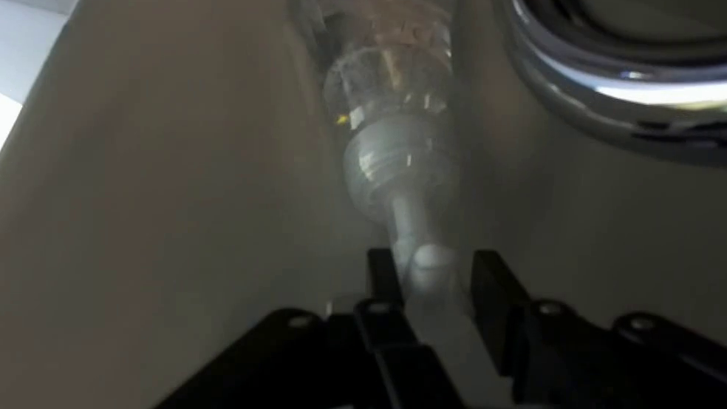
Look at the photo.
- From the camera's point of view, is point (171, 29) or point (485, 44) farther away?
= point (485, 44)
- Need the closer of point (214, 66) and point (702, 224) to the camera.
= point (214, 66)
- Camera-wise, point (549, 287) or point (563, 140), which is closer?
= point (549, 287)
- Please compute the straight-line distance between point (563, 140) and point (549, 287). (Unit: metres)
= 0.093
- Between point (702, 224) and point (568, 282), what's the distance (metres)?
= 0.099
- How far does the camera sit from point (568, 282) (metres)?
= 0.247
